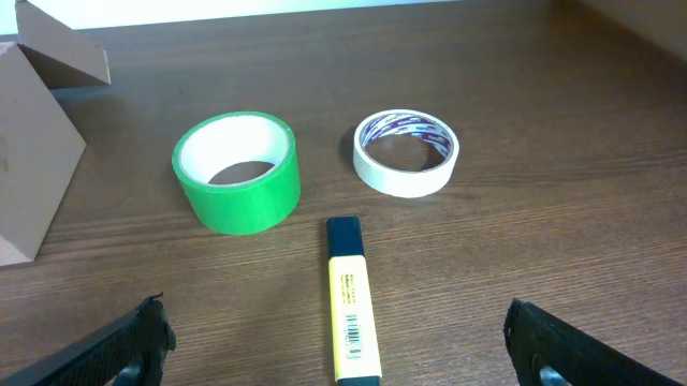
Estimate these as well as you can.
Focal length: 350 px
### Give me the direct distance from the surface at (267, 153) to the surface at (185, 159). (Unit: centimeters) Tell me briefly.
About 7 cm.

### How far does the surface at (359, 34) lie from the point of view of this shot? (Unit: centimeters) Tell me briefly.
Estimated at 50 cm.

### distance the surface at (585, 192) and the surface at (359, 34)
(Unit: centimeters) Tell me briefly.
36 cm

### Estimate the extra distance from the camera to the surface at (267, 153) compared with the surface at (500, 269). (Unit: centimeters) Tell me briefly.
About 6 cm.

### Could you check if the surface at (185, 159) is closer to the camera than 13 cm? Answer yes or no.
No

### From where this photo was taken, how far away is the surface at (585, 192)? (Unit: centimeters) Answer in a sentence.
The depth is 30 cm.

